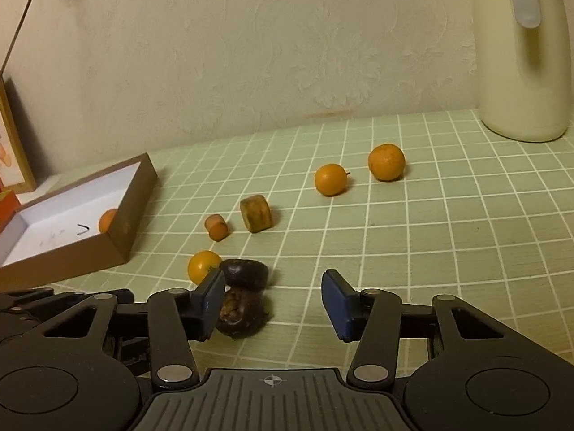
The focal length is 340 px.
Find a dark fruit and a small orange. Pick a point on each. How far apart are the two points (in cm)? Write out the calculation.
Dark fruit: pixel (247, 273), depth ≈ 24.4 cm
Small orange: pixel (331, 178), depth ≈ 32.5 cm
Gap across the image ≈ 10.6 cm
Depth gap = 32.5 - 24.4 = 8.1 cm
Distance = √(gap across the image² + depth gap²) = √(10.6² + 8.1²) = 13.3 cm
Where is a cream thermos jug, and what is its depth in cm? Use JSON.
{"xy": [531, 65], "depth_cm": 25.4}
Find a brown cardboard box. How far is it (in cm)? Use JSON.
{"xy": [75, 253], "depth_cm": 32.4}
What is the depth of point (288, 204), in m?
0.347
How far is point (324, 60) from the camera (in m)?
0.459
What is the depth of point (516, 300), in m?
0.175
